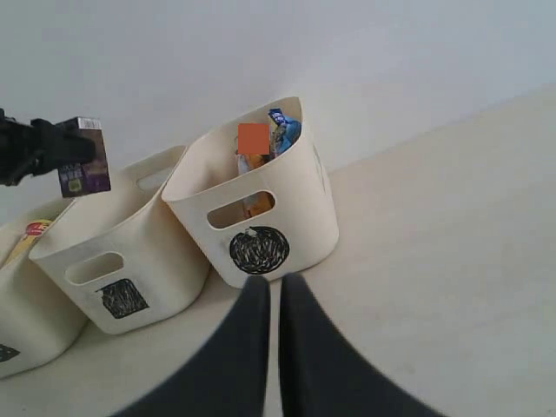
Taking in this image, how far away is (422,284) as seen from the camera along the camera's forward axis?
1.307 ft

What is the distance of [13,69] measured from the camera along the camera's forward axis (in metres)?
0.63

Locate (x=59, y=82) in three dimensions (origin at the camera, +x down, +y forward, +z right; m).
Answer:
(-0.160, 0.640, -0.321)

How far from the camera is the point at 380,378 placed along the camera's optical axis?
0.234 ft

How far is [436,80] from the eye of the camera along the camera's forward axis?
62.1cm

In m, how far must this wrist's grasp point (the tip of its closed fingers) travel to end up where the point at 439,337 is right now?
0.27

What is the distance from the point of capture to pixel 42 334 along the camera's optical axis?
0.55 metres

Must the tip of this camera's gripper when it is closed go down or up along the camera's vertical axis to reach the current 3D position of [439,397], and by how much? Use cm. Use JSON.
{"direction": "down", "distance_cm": 11.3}

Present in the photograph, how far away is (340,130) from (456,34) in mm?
203

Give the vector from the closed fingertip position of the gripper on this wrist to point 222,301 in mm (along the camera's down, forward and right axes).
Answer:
(102, 398, -64)

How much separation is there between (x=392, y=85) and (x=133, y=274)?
0.44 metres

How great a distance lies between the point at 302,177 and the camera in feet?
1.47

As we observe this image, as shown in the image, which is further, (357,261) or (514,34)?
(514,34)

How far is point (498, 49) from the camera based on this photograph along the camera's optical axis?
598mm

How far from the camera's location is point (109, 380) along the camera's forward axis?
0.48m

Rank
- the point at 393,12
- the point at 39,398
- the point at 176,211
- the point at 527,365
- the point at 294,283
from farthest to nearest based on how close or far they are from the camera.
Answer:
1. the point at 393,12
2. the point at 39,398
3. the point at 176,211
4. the point at 527,365
5. the point at 294,283

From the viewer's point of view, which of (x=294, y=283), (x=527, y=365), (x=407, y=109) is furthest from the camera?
(x=407, y=109)

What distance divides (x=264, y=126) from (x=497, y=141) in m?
0.30

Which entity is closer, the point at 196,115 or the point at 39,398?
the point at 39,398

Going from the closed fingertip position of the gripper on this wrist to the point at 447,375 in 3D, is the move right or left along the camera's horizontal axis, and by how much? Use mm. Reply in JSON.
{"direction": "right", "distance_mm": 124}

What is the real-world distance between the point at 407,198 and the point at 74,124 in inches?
15.42

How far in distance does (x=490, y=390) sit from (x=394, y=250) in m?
0.18

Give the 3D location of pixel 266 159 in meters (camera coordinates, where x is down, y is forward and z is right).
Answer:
(-0.036, 0.504, -0.012)

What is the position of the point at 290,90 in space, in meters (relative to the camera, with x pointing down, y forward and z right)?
(-0.148, 0.635, 0.021)

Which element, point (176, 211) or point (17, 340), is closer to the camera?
point (176, 211)

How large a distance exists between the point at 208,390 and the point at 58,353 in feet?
1.99

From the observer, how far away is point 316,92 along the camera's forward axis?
0.63m
